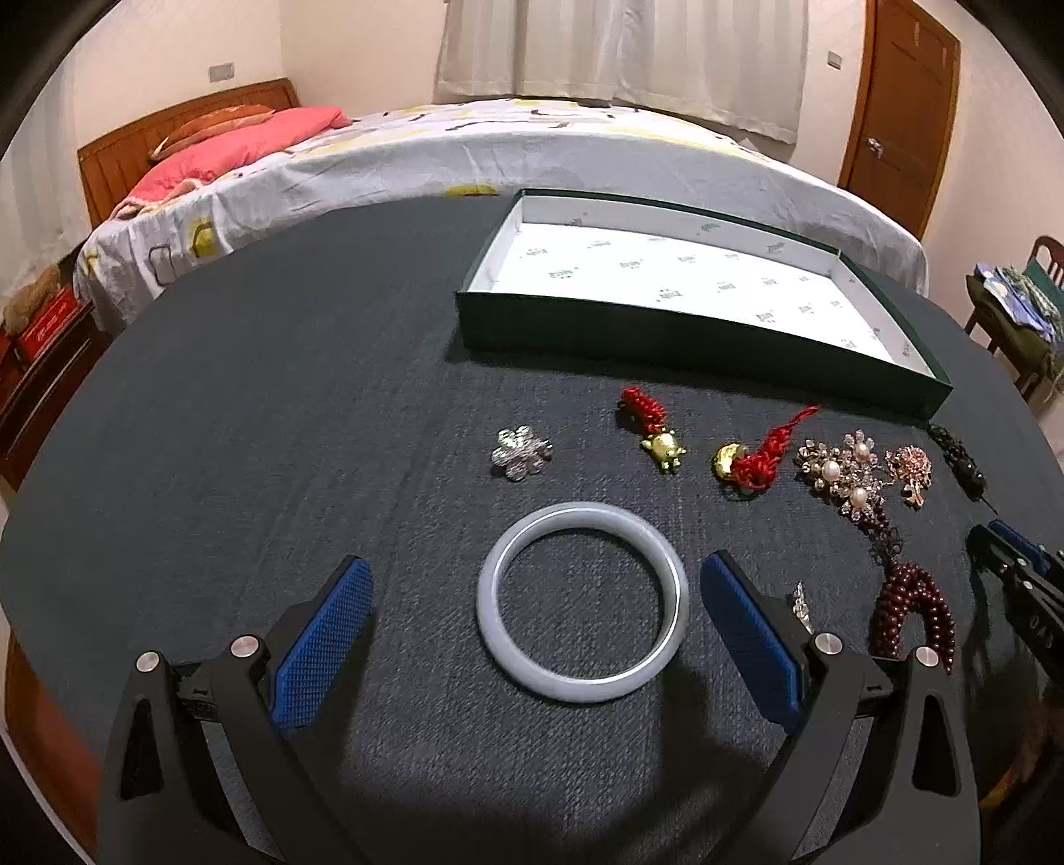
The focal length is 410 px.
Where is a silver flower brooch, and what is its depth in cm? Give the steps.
Position in the image: (521, 453)
Opposite edges: (498, 433), (539, 470)
Span in pixels = sqrt((539 - 498)**2 + (470 - 433)**2) = 55 px
Physical span ~ 2.2 cm
Depth = focal length * physical span / span in pixels = 410 * 2.2 / 55 = 16.4 cm
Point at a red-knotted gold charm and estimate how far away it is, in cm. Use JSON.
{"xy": [655, 426], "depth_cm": 17.0}
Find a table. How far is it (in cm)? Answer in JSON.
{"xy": [266, 413], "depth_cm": 18.2}
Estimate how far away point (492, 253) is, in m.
0.245
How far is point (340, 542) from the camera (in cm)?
13.7
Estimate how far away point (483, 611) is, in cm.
11.8
